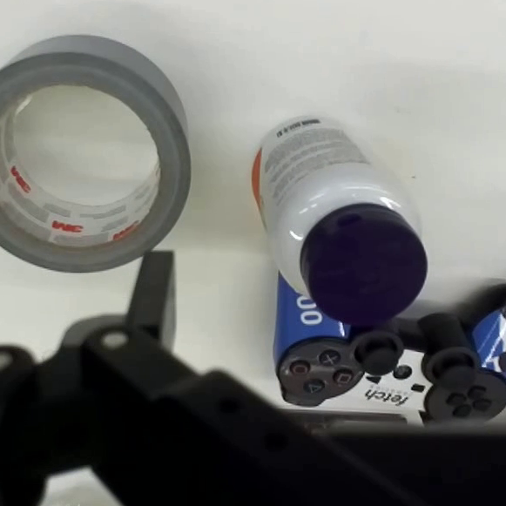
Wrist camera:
1. To shift the view from the grey masking tape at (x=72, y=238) toward the white bottle at (x=340, y=220), should the camera pan right or left?
right
2. Should a planner that only sees the right half of the picture be able to grasp the grey masking tape?
no
